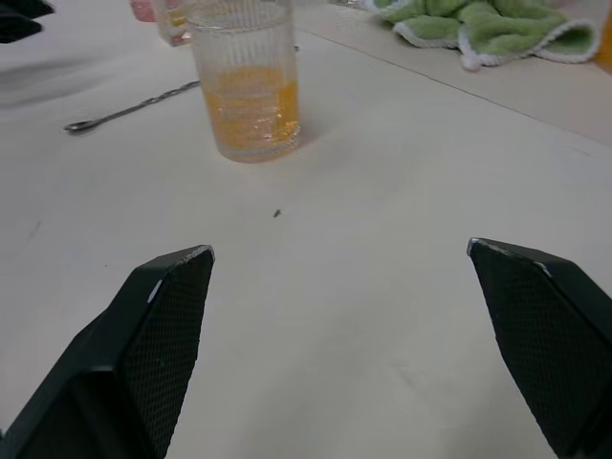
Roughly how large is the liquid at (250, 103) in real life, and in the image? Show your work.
True size ≈ 6.5 cm
Edge pixels: (249, 66), (253, 160)
Size in pixels = √((253 − 249)² + (160 − 66)²) = 94 px
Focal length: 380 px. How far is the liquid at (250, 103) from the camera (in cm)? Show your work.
Depth = focal length × true size / size in pixels = 380 × 6.5 / 94 = 26.3 cm
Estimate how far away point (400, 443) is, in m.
0.14
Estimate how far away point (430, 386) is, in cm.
15.1
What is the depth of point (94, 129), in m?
0.31
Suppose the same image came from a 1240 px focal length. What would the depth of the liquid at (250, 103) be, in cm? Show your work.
Depth = focal length × true size / size in pixels = 1240 × 6.5 / 94 = 85.7 cm
